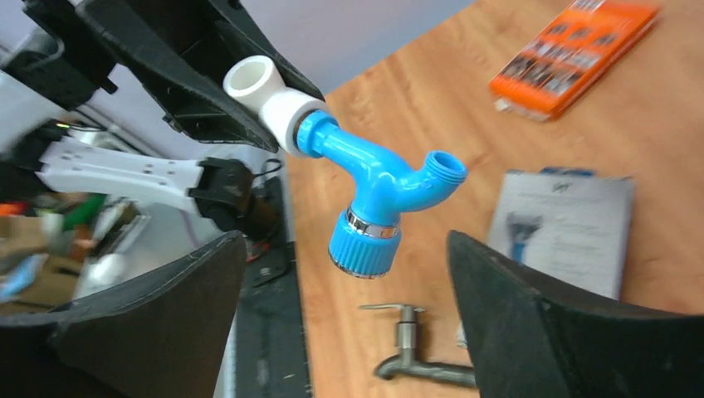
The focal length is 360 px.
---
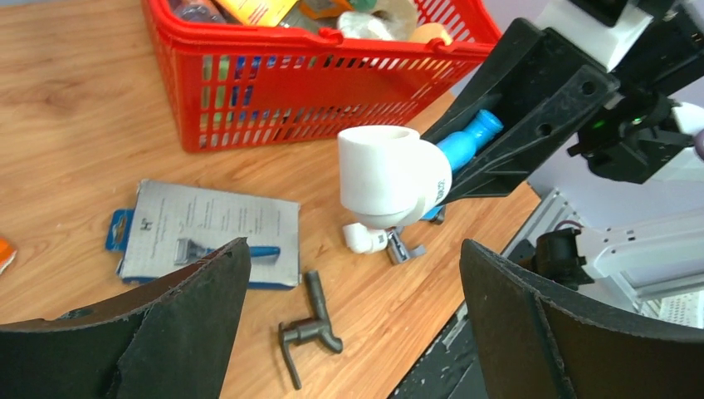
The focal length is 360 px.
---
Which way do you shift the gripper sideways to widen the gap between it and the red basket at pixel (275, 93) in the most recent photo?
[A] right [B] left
[A] right
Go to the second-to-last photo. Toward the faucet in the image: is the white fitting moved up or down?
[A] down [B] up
[A] down
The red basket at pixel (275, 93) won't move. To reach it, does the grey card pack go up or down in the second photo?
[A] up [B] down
[A] up
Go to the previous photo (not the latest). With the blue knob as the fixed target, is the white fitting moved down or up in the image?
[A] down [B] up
[A] down
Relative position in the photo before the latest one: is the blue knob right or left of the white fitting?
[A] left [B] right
[B] right
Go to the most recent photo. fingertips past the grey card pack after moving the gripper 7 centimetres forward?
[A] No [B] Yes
[A] No
